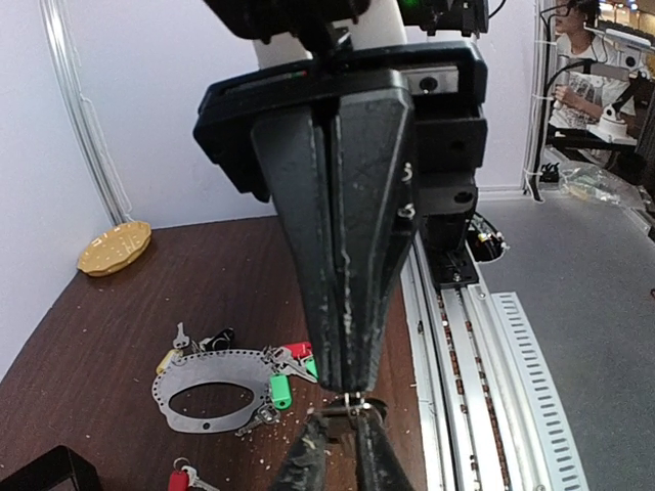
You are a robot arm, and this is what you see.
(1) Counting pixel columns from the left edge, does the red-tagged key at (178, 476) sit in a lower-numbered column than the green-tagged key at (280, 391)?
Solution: Yes.
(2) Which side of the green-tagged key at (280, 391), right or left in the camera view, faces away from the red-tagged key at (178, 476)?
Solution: Right.
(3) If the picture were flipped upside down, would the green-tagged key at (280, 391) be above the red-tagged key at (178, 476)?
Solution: No.
